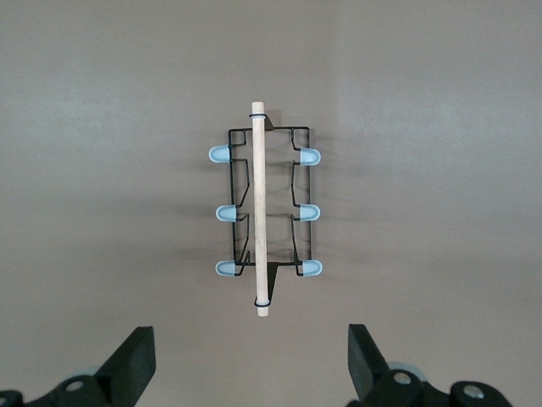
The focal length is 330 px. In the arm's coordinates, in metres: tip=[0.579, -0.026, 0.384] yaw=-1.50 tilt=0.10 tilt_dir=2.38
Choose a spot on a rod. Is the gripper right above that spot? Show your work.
Rod: pixel (258, 112)
Spot straight below the gripper: (284, 208)
Gap right in the image ≈ -0.021 m
Gap up in the image ≈ 0.134 m
Image right, in the arm's axes = (cos(yaw), sin(yaw)) = (cos(-1.50), sin(-1.50)) = (0.071, -0.997)
Image up, in the arm's axes = (-sin(yaw), cos(yaw)) = (0.997, 0.071)
Move = gap right * image right + gap up * image up = -0.021 * (0.071, -0.997) + 0.134 * (0.997, 0.071) = (0.132, 0.030) m
New position = tip + move = (0.579, -0.026) + (0.132, 0.030) = (0.711, 0.004) m
Length of the move = sqrt(0.132^2 + 0.030^2) = 0.135 m
Lined up (within 0.02 m)? 0.135 >= 0.02, so no
